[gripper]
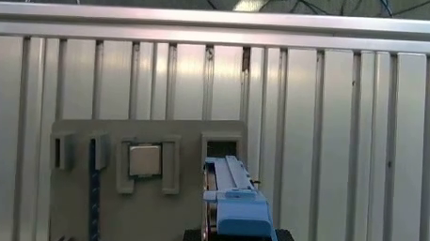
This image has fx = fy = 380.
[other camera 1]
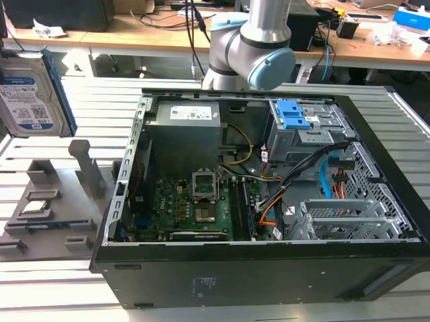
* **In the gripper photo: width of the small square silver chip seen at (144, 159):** 32 millimeters
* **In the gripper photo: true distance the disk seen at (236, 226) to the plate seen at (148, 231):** 289 millimeters
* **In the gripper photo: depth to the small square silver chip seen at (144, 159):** 384 millimeters
